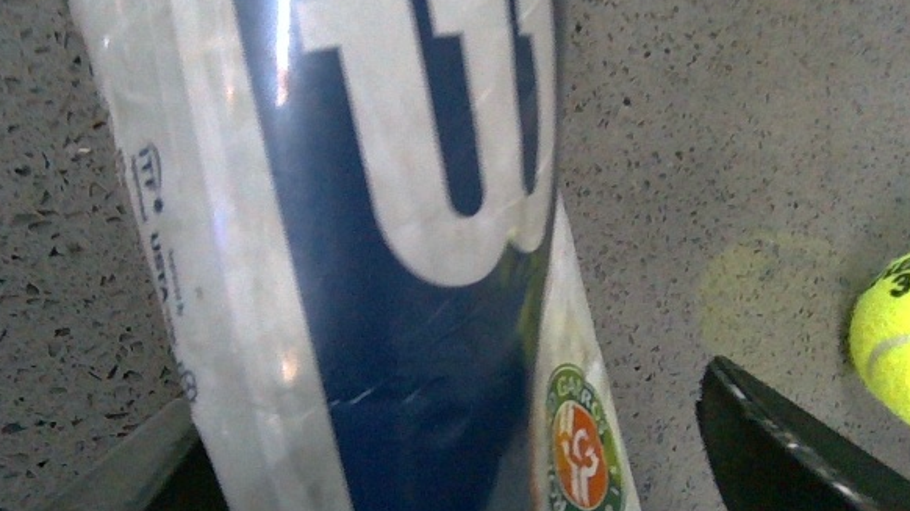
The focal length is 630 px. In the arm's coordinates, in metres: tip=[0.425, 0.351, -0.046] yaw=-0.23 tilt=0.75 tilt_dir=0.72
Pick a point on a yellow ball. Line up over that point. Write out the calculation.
Yellow ball: pixel (881, 333)
Spot straight below the gripper: (354, 343)
Gap right in the picture ≈ 0.178 m
Gap up in the picture ≈ -0.002 m
Picture right, in the arm's axes = (cos(yaw), sin(yaw)) = (cos(-0.23), sin(-0.23)) = (0.974, -0.228)
Picture up, in the arm's axes = (-sin(yaw), cos(yaw)) = (0.228, 0.974)
Move = gap right * picture right + gap up * picture up = 0.178 * (0.974, -0.228) + (-0.002) * (0.228, 0.974) = (0.173, -0.043) m
New position = tip + move = (0.425, 0.351) + (0.173, -0.043) = (0.598, 0.308) m
Length of the move = sqrt(0.173^2 + (-0.043)^2) = 0.178 m
Lined up already (within 0.02 m)? 0.178 >= 0.02, so no
